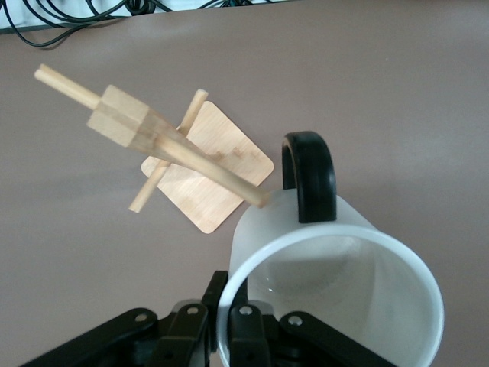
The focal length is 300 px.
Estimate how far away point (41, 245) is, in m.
0.489
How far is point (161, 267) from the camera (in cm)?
48.7
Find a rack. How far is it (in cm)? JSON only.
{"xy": [207, 164], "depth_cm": 17.0}
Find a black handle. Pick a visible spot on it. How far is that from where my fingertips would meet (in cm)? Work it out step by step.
Where the fingertips would meet: at (228, 298), depth ≈ 16.4 cm
Black handle: at (310, 175), depth ≈ 11.8 cm
Ahead = object depth − fingertip depth = 11.8 − 16.4 = -4.6 cm
Right of the fingertips ≈ 3.6 cm
Down from the fingertips ≈ -6.7 cm
Total distance = √(ahead² + right² + down²) = √((-4.6)² + 3.6² + (-6.7)²) = 8.9 cm
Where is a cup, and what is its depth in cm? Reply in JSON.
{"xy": [335, 283], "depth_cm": 19.5}
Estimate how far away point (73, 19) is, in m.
0.465
